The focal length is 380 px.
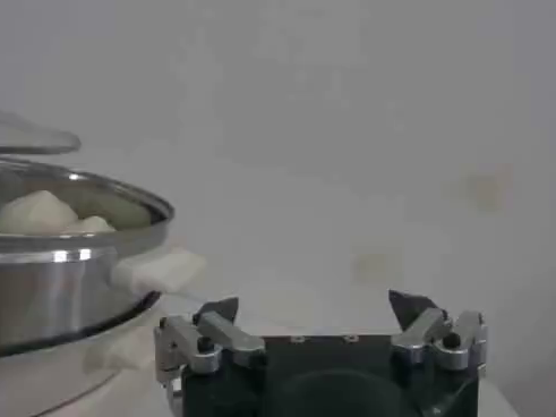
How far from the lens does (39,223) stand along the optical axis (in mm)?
416

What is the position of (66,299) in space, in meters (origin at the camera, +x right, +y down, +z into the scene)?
(-0.136, 0.059, 0.248)

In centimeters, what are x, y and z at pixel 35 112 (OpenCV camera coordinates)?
(-42.9, -16.9, 69.0)

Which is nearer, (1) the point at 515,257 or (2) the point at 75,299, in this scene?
(2) the point at 75,299

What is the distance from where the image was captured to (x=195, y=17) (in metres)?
0.633

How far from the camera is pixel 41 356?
0.243m

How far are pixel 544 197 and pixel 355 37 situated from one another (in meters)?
0.391

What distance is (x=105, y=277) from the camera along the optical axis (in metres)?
0.267

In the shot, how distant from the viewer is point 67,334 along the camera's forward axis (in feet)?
0.838

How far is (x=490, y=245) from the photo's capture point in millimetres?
590

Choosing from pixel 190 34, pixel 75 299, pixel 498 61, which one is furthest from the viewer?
pixel 190 34

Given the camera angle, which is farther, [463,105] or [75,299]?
[463,105]

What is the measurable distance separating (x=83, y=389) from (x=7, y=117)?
0.613 metres

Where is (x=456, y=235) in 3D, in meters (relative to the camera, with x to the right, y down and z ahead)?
(0.294, 0.044, 0.597)

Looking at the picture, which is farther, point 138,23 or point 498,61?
point 138,23

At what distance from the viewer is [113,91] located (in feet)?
2.192

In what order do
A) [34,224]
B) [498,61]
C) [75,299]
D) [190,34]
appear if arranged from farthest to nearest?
[190,34] > [498,61] > [34,224] > [75,299]

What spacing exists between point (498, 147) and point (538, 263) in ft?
0.658

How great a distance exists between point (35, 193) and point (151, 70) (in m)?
0.303

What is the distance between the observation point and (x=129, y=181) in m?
0.680

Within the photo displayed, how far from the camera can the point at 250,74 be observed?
2.053ft

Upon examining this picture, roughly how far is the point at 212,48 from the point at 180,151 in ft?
0.588

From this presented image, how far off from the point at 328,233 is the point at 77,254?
44.4cm
